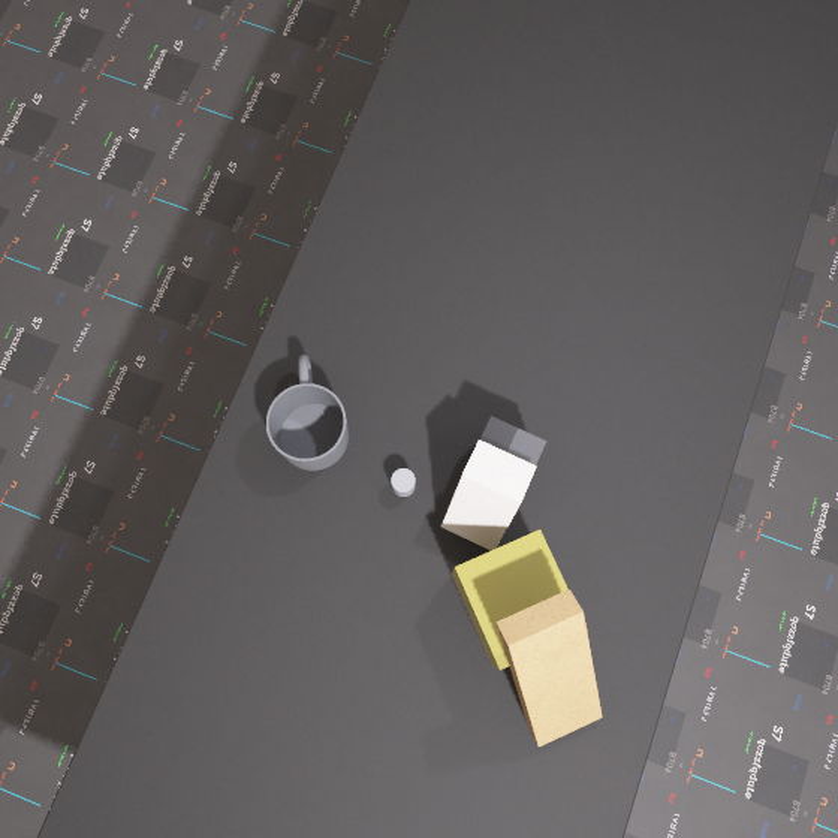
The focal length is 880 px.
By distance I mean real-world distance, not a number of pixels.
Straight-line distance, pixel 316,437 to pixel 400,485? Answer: 4.1 inches.
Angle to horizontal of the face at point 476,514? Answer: 67 deg.
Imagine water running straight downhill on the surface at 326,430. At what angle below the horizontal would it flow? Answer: 0 deg.
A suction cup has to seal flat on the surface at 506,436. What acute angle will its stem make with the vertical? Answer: 0 deg.
